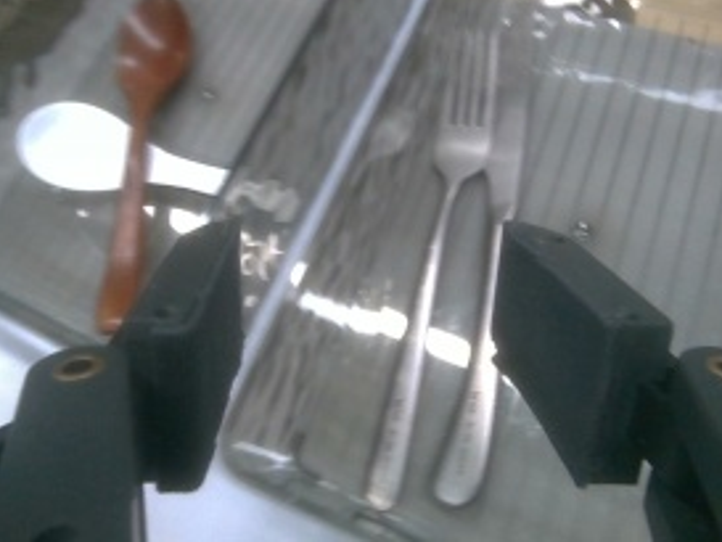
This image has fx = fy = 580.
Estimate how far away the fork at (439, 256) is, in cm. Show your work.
Real size ≈ 20.8 cm
Edge pixels: (390, 506), (482, 39)
Apparent size = sqrt((482 - 390)^2 + (506 - 39)^2) = 476 px
Distance = focal length * real size / apparent size = 580 * 20.8 / 476 = 25.3 cm
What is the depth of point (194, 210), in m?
0.264
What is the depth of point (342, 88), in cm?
24.0
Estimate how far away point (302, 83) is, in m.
0.204
